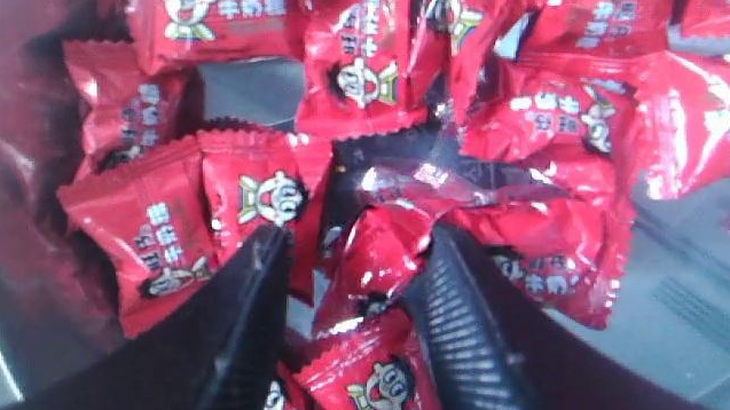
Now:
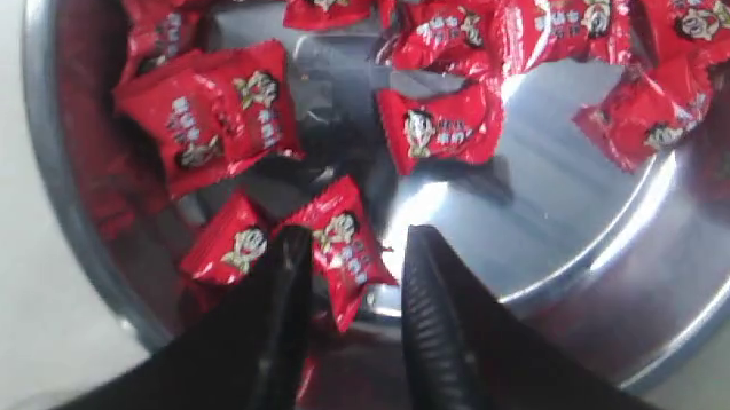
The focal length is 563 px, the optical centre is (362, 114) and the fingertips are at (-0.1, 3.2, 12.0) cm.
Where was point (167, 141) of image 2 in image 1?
[133, 262]
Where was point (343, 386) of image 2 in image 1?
out of view
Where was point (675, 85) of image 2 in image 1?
out of view
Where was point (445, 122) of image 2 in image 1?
[542, 263]
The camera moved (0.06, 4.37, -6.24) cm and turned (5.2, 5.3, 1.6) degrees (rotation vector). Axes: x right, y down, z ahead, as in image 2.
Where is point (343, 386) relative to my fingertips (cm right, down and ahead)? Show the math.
Same point in image 1: out of view, so can't triangulate
Depth ≈ 18.6 cm
Right of the camera = (x − centre x) × depth / focal length = (343 − 362) × 18.6 / 563 = -0.6 cm
Down from the camera = (y − centre y) × depth / focal length = (386 − 114) × 18.6 / 563 = 9.0 cm
From the fingertips = (right, down, depth) − fingertips = (-0.6, 9.0, 18.6) − (-0.1, 3.2, 12.0) = (-0.5, 5.8, 6.6) cm
Between the fingers? no
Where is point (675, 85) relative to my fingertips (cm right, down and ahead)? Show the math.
Same point in image 1: out of view, so can't triangulate
Depth ≈ 18.4 cm
Right of the camera = (x − centre x) × depth / focal length = (675 − 362) × 18.4 / 563 = 10.2 cm
Down from the camera = (y − centre y) × depth / focal length = (85 − 114) × 18.4 / 563 = -0.9 cm
From the fingertips = (right, down, depth) − fingertips = (10.2, -0.9, 18.4) − (-0.1, 3.2, 12.0) = (10.3, -4.1, 6.4) cm
Between the fingers? no
